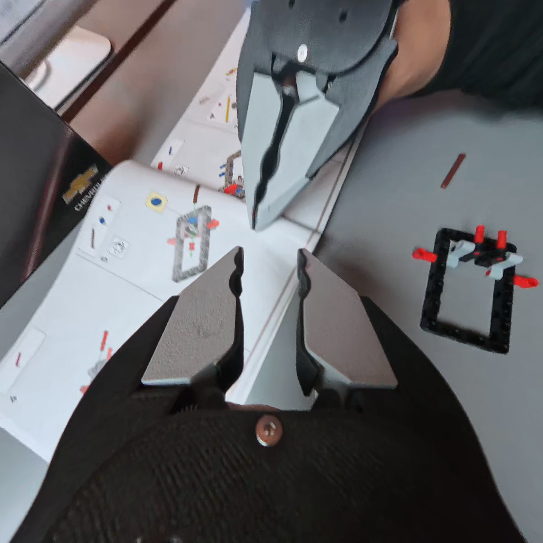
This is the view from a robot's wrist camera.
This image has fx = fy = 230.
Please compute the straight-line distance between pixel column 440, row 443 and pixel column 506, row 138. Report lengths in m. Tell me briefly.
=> The estimated distance from pixel column 506, row 138 to pixel column 440, row 443 is 0.299 m.
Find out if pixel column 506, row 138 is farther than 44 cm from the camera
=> No
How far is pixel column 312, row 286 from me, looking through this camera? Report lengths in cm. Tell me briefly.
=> The camera is separated from pixel column 312, row 286 by 9.8 cm.
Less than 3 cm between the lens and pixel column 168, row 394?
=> No
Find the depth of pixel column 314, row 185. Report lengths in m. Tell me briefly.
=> Pixel column 314, row 185 is at a depth of 0.217 m.
